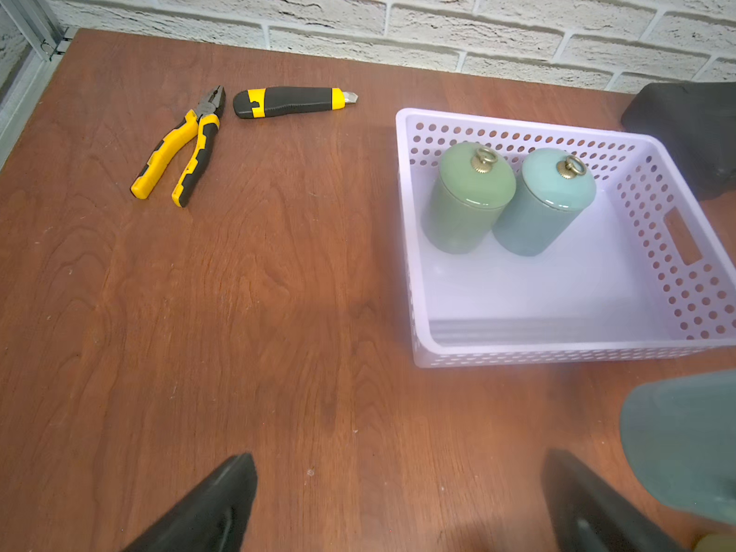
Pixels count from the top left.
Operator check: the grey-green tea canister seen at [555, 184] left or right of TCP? right
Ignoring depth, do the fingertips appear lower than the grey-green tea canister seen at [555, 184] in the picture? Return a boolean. true
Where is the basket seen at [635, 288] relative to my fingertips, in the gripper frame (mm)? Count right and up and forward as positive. [291, -90, 282]
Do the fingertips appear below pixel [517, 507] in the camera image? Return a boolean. false
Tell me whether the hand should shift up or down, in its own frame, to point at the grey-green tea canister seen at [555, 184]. up
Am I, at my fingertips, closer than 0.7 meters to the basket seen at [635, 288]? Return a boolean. true
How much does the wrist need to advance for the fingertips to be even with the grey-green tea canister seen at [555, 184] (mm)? 260
